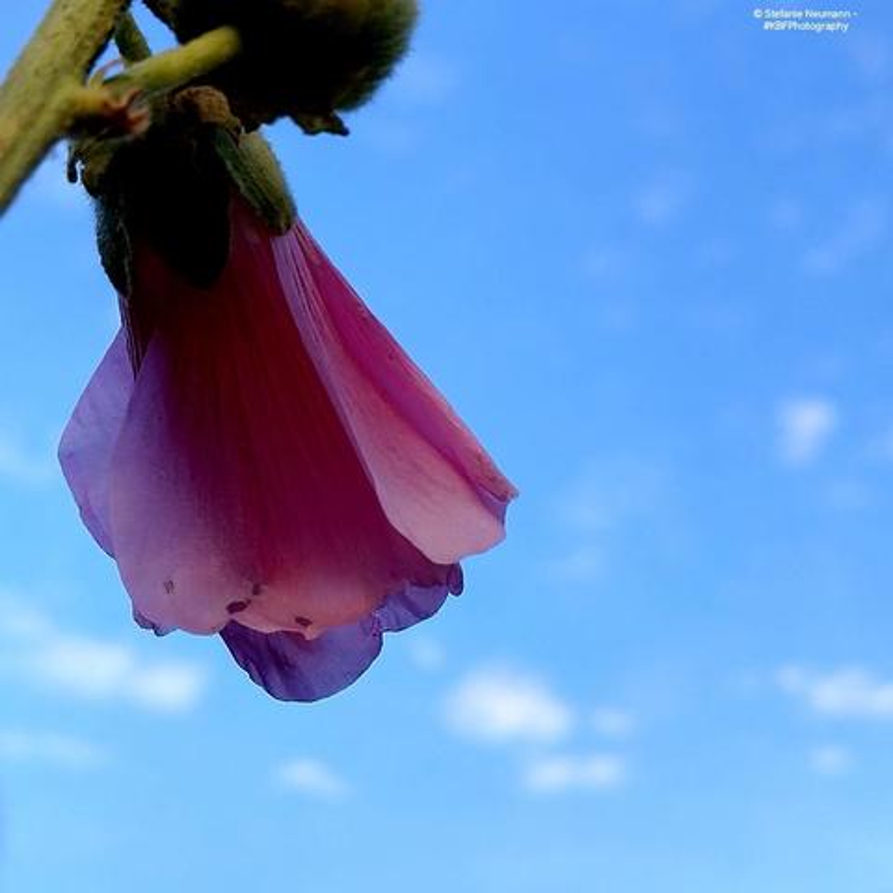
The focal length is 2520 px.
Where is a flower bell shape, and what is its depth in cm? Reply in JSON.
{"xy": [276, 466], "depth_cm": 31.9}
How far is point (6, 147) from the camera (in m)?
0.23
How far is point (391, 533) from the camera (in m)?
0.32
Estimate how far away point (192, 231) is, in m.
0.32
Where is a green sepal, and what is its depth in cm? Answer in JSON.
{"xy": [257, 177], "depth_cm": 31.0}
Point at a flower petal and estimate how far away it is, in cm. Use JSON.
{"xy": [244, 466], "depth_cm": 32.0}
